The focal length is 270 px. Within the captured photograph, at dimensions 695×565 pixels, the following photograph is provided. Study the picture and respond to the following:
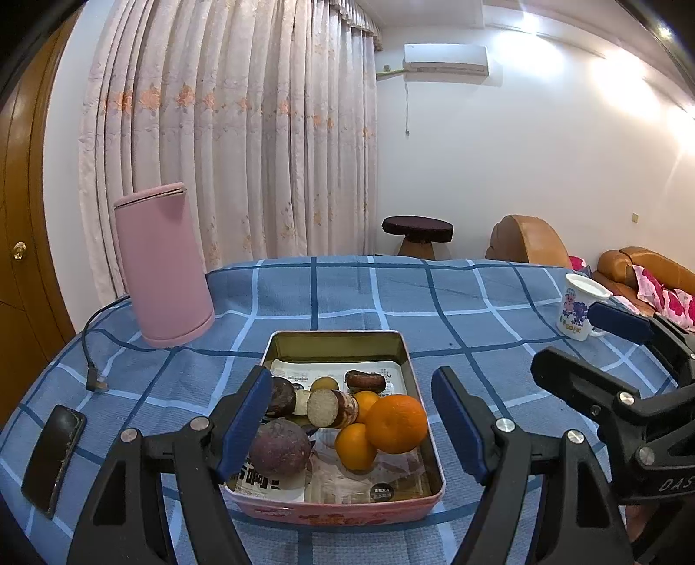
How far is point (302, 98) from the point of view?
1.228 meters

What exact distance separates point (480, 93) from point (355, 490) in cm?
283.0

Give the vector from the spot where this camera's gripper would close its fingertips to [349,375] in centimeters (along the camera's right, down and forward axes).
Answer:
(-0.1, 4.0, 12.8)

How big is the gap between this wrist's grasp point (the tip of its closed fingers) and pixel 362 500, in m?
0.123

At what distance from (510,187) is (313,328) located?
8.161ft

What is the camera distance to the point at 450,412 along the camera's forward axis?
0.092 m

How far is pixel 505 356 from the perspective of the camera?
318 mm

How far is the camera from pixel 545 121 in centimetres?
153.9

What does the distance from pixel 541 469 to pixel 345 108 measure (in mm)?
2283

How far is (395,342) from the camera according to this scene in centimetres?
30.2

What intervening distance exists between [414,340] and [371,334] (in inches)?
3.40

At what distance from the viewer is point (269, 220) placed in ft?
4.531

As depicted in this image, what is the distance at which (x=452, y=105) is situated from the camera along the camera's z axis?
6.169ft

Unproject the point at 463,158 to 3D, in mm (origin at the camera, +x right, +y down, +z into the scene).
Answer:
(1060, -1326, 2096)

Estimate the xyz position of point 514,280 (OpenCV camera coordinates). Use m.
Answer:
(0.333, -0.038, 0.466)

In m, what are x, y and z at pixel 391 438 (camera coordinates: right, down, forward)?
(0.029, 0.097, 0.167)

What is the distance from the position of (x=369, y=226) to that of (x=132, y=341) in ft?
7.754

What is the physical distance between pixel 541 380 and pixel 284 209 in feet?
4.765

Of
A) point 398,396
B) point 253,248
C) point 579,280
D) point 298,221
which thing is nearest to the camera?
point 398,396

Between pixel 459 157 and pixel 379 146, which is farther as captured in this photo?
pixel 379 146

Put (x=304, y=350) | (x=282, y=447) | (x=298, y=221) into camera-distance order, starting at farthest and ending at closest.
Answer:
1. (x=298, y=221)
2. (x=304, y=350)
3. (x=282, y=447)

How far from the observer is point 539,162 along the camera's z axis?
1753mm

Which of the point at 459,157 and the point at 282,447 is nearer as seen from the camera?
the point at 282,447

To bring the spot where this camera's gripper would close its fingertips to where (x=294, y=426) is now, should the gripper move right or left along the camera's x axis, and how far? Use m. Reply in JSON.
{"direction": "left", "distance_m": 0.042}

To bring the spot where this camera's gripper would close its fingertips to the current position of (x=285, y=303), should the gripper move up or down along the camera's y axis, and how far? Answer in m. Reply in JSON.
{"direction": "up", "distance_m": 0.028}

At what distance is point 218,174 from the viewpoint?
1.010 m

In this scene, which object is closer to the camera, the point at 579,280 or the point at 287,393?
the point at 287,393
